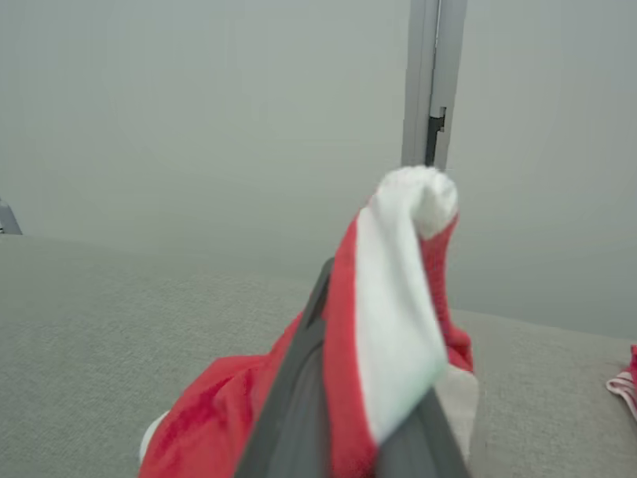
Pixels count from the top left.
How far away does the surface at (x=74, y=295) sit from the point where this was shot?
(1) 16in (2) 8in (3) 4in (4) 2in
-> (1)
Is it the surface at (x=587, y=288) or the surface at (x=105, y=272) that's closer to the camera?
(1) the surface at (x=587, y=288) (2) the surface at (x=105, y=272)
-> (2)
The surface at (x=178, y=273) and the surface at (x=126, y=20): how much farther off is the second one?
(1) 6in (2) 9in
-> (2)
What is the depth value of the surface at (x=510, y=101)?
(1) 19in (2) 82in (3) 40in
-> (1)
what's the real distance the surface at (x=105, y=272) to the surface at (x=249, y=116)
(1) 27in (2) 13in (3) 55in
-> (2)
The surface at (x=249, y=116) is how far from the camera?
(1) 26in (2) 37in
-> (1)
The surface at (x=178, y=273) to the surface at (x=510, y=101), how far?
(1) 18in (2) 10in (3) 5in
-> (1)
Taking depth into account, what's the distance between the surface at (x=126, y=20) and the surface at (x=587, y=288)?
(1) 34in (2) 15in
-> (1)
